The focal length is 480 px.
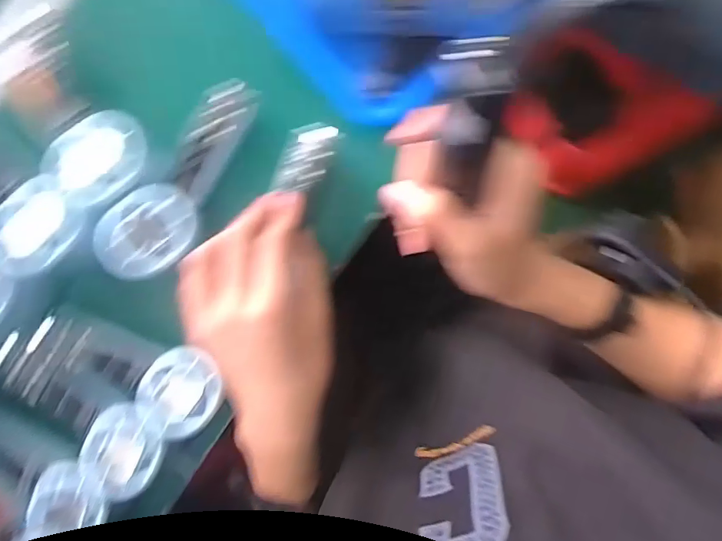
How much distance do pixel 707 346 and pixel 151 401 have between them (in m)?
0.410

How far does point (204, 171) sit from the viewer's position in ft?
1.206

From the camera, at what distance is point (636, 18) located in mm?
630

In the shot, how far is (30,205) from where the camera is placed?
1.122ft

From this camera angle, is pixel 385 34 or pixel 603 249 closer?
pixel 603 249

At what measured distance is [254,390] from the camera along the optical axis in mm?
347

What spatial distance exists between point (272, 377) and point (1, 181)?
0.256 metres

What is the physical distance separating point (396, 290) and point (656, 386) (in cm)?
25.4

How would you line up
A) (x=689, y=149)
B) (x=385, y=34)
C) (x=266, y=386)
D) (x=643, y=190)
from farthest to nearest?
1. (x=643, y=190)
2. (x=689, y=149)
3. (x=385, y=34)
4. (x=266, y=386)

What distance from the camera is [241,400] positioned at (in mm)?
355

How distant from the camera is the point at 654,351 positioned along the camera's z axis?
0.358 metres

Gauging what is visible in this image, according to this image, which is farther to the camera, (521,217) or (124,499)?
(124,499)

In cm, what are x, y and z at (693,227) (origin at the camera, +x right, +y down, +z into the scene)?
(72.7, -9.3, 104.7)

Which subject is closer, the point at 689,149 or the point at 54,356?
the point at 54,356

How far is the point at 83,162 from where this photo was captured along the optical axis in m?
0.344

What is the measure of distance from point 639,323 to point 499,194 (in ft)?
0.549

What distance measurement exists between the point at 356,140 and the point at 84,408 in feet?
0.957

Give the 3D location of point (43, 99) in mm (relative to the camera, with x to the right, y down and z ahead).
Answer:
(-242, -130, 366)

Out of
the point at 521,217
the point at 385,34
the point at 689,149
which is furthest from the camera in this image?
the point at 689,149

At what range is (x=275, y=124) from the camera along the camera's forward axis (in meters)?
0.376

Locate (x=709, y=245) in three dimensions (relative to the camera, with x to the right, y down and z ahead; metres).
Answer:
(0.749, -0.054, 1.032)

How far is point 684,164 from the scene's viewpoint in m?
1.018

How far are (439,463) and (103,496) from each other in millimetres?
253
